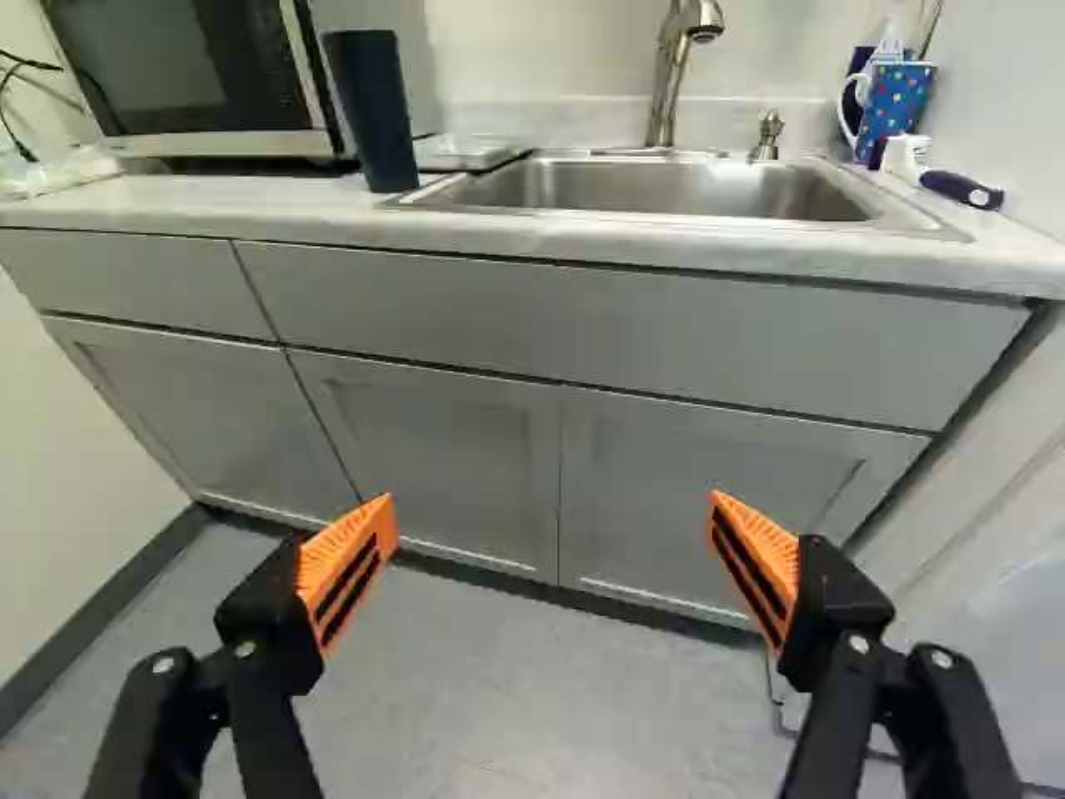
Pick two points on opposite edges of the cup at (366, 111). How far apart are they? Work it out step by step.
Real size ≈ 8.2 cm
Opposite edges: (343, 116), (407, 105)
Size in pixels = √((407 - 343)² + (116 - 105)²) = 65 px
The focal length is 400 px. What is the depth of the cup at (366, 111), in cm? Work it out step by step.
Depth = focal length · real size / size in pixels = 400 · 8.2 / 65 = 50.5 cm
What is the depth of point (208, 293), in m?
0.585
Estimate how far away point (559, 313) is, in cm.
47.0
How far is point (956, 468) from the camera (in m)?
0.445
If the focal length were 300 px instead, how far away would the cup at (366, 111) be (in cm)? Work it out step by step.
Depth = focal length · real size / size in pixels = 300 · 8.2 / 65 = 37.8 cm
